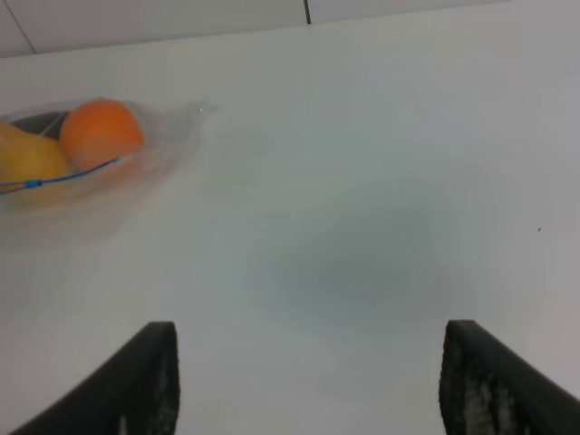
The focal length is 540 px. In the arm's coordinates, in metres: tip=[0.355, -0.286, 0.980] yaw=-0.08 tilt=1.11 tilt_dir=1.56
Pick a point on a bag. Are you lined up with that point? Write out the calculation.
Bag: at (167, 137)
Going straight down, the gripper lands: below the image
Offset right in the image ≈ -0.149 m
Offset up in the image ≈ 0.342 m
Image right, in the arm's axes = (cos(yaw), sin(yaw)) = (cos(-0.08), sin(-0.08)) = (0.997, -0.080)
Image up, in the arm's axes = (-sin(yaw), cos(yaw)) = (0.080, 0.997)
Move = offset right · image right + offset up · image up = -0.149 · (0.997, -0.080) + 0.342 · (0.080, 0.997) = (-0.121, 0.353) m
Target = tip + move = (0.355, -0.286) + (-0.121, 0.353) = (0.234, 0.067) m
Length of the move = √((-0.121)² + 0.353²) = 0.373 m
Lined up (within 0.02 m)? 0.373 ≥ 0.02, so no
